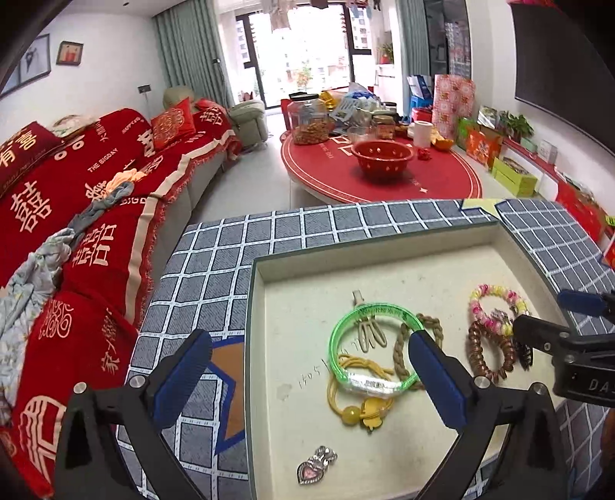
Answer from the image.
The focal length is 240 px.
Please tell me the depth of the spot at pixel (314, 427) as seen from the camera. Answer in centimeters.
14.1 centimeters
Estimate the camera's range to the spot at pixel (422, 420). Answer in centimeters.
13.0 centimeters
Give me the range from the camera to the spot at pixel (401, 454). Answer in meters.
0.116 meters
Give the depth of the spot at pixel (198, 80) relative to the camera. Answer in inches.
82.5 inches
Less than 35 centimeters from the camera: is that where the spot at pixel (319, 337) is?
yes
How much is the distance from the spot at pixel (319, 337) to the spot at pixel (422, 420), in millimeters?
110 millimeters
